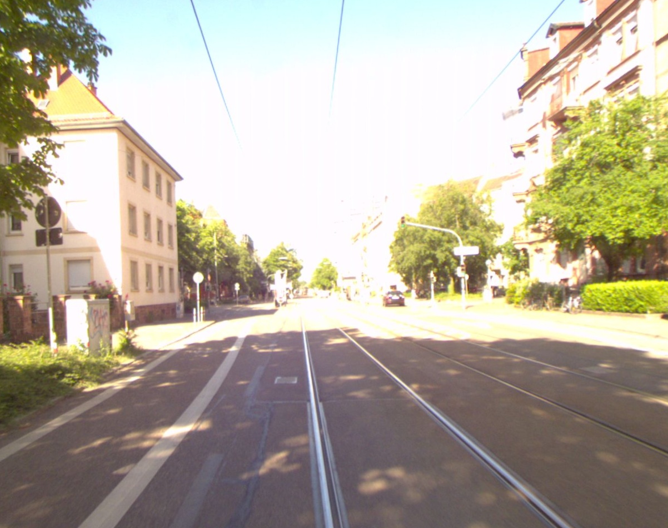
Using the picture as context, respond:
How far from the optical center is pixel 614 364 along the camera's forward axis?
37.1 ft

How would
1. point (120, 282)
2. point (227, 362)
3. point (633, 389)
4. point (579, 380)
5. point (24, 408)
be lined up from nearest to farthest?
point (24, 408), point (633, 389), point (579, 380), point (227, 362), point (120, 282)

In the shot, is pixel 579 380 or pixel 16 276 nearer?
pixel 579 380

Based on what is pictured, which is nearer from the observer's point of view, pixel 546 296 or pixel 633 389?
pixel 633 389

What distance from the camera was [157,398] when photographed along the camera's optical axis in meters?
8.08

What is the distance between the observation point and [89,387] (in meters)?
8.81

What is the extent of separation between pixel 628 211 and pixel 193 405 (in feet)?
60.8

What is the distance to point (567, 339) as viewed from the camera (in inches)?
647

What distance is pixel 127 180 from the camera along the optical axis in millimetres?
25576

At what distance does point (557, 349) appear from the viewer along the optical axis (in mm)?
13826

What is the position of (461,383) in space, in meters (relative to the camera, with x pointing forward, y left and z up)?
(9.34, -2.20, -2.17)

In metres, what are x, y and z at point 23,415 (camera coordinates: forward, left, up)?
(6.44, 4.36, -2.11)

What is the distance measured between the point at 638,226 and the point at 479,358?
10634 mm

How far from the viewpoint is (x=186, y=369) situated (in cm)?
1108

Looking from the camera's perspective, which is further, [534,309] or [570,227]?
[534,309]

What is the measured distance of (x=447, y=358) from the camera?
1284cm

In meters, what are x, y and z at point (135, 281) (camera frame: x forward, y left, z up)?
(26.48, 11.00, -0.99)

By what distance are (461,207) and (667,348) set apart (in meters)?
42.2

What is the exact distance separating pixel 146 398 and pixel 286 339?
10438 millimetres

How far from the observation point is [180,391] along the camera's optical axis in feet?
28.0

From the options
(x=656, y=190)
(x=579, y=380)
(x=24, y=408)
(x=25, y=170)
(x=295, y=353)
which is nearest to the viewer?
(x=24, y=408)

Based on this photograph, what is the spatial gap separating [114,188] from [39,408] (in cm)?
1925

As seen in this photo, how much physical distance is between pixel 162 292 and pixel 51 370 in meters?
23.6
